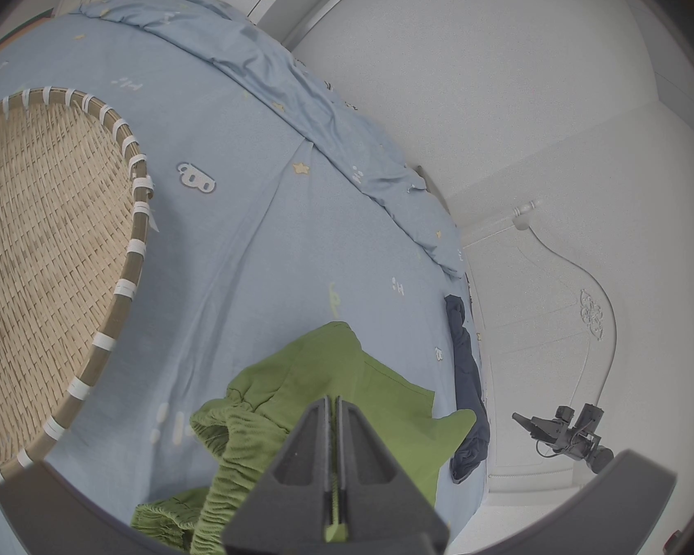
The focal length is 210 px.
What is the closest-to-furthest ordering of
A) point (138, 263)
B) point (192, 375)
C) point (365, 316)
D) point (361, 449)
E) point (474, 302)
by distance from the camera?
1. point (361, 449)
2. point (138, 263)
3. point (192, 375)
4. point (365, 316)
5. point (474, 302)

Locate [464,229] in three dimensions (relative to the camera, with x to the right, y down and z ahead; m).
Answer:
(0.771, -0.321, 1.297)

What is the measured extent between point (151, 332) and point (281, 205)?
0.22 meters

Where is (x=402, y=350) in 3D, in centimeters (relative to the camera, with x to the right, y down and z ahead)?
(10.5, 13.7, 38.2)

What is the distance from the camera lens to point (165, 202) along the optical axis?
0.16 metres

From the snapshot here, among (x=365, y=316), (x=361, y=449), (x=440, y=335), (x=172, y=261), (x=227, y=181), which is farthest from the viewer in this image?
(x=440, y=335)

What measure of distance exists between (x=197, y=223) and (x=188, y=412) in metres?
0.18

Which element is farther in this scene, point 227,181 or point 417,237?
point 417,237

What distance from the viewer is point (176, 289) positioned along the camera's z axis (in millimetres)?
151

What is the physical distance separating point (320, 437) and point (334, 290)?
24.5 centimetres

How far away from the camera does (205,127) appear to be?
227 mm

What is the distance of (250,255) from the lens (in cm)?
22.2

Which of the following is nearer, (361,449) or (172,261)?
(361,449)

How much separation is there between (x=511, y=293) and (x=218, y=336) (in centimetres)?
118.9

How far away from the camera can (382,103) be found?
1.12m

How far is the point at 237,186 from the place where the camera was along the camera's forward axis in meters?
0.24

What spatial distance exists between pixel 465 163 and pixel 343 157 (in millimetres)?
1390

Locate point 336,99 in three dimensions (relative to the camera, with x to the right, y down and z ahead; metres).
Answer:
(-0.024, -0.587, 0.585)

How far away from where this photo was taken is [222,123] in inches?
9.97

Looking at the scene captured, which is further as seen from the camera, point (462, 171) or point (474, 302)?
point (462, 171)

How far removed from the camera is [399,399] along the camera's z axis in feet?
0.97

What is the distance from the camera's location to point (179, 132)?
0.20m

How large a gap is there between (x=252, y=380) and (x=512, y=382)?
1.04m
